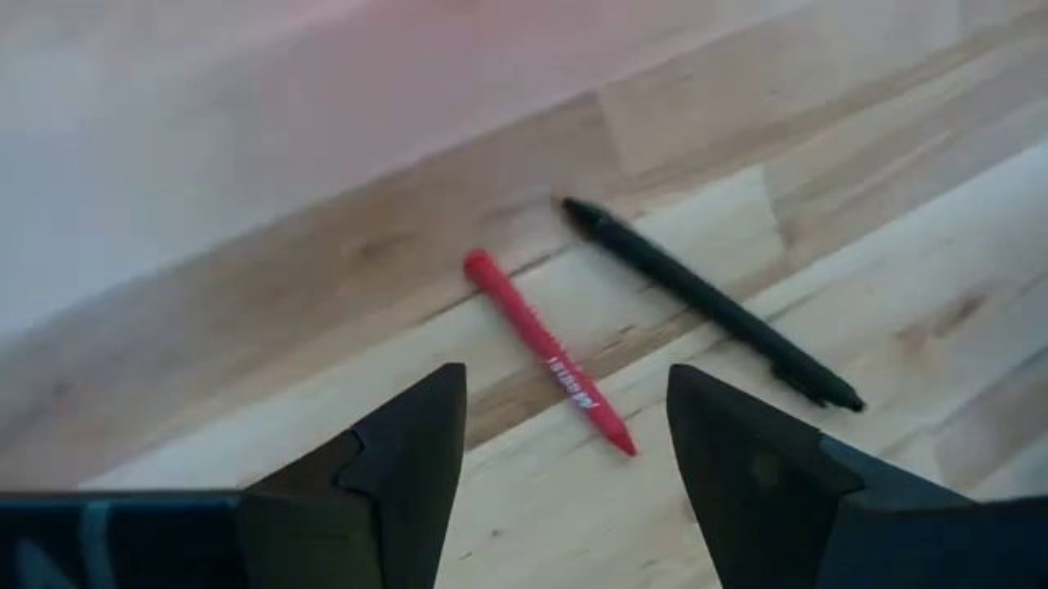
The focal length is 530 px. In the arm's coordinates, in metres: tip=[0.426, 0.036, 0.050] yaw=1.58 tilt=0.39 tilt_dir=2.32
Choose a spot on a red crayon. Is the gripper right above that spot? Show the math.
Red crayon: at (485, 275)
Going straight down, the gripper lands at: (506, 345)
Offset right in the picture ≈ -0.007 m
Offset up in the picture ≈ 0.021 m
Picture right, in the arm's axes = (cos(yaw), sin(yaw)) = (cos(1.58), sin(1.58)) = (-0.009, 1.000)
Picture up, in the arm's axes = (-sin(yaw), cos(yaw)) = (-1.000, -0.009)
Move = offset right · picture right + offset up · picture up = -0.007 · (-0.009, 1.000) + 0.021 · (-1.000, -0.009) = (-0.021, -0.007) m
New position = tip + move = (0.426, 0.036) + (-0.021, -0.007) = (0.405, 0.029) m
Length of the move = √((-0.021)² + (-0.007)²) = 0.022 m
Lined up (within 0.02 m)? 0.022 ≥ 0.02, so no
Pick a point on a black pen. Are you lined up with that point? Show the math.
Black pen: at (798, 368)
Going straight down, the gripper lands at: (506, 345)
Offset right in the picture ≈ 0.109 m
Offset up in the picture ≈ -0.015 m
Picture right, in the arm's axes = (cos(yaw), sin(yaw)) = (cos(1.58), sin(1.58)) = (-0.009, 1.000)
Picture up, in the arm's axes = (-sin(yaw), cos(yaw)) = (-1.000, -0.009)
Move = offset right · picture right + offset up · picture up = 0.109 · (-0.009, 1.000) + (-0.015) · (-1.000, -0.009) = (0.014, 0.109) m
New position = tip + move = (0.426, 0.036) + (0.014, 0.109) = (0.440, 0.145) m
Length of the move = √(0.014² + 0.109²) = 0.110 m
Lined up (within 0.02 m)? 0.110 ≥ 0.02, so no
